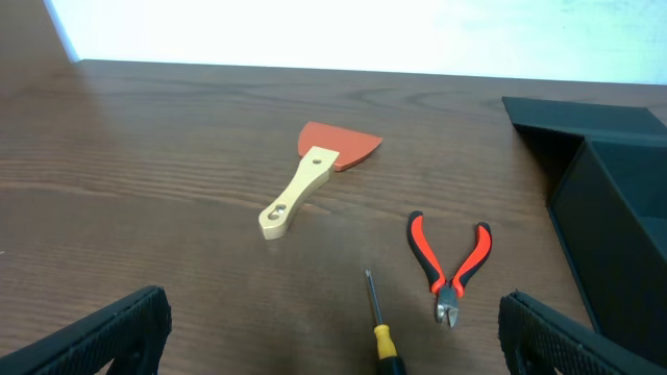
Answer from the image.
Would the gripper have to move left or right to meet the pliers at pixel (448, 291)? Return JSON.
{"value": "right"}

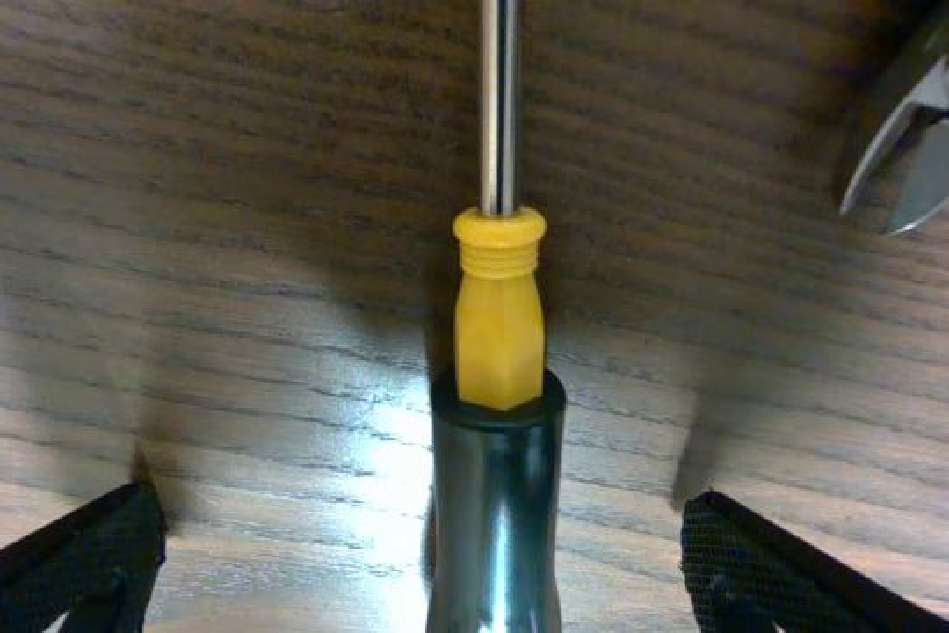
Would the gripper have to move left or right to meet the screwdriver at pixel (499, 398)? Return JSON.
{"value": "right"}

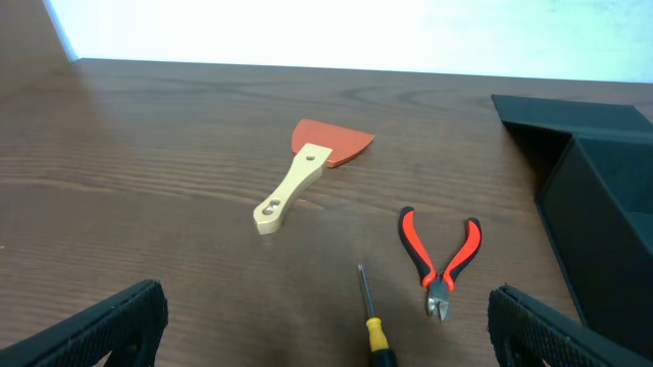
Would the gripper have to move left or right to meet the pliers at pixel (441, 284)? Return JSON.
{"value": "right"}

